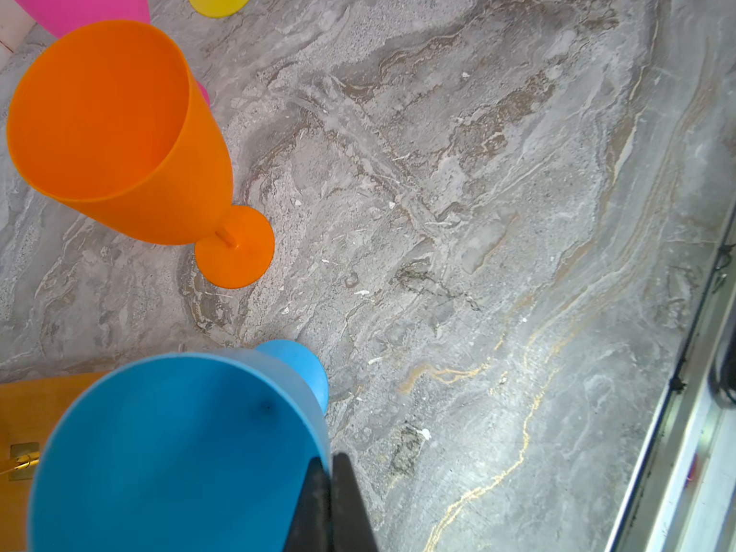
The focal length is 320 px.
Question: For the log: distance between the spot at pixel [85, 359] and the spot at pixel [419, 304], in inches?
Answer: It's about 11.8 in.

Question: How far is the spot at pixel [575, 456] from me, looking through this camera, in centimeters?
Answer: Looks like 26.3 cm.

